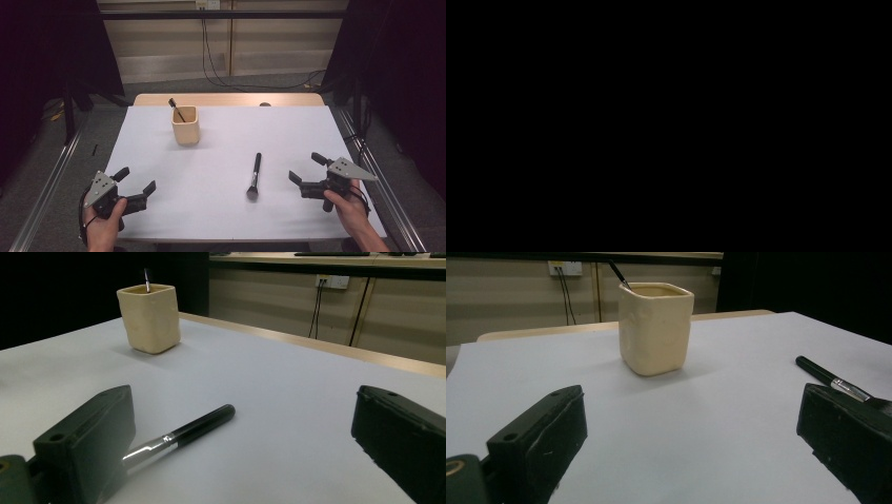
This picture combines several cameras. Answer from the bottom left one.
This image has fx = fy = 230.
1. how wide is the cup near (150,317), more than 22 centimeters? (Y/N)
N
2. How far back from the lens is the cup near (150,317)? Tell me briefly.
In camera coordinates, the cup near (150,317) has a depth of 38.0 centimeters.
